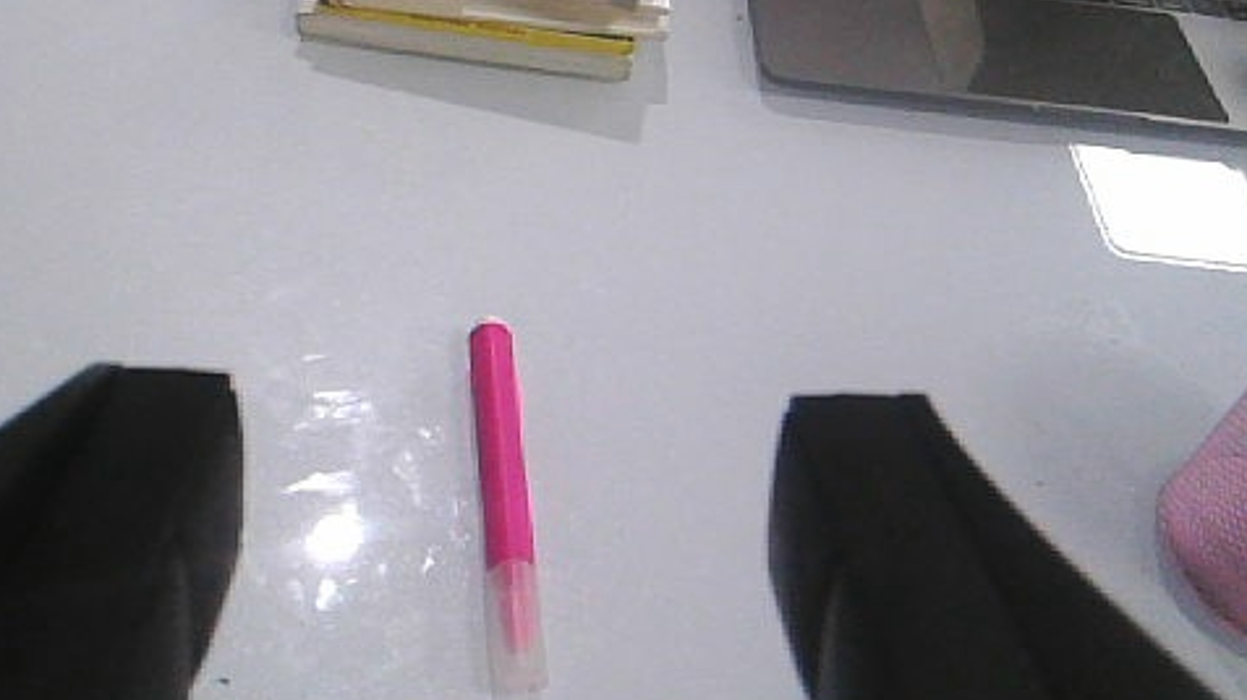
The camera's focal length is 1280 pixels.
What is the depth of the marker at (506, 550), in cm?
43.5
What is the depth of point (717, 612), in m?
0.405
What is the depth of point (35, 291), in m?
0.464
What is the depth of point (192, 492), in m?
0.097
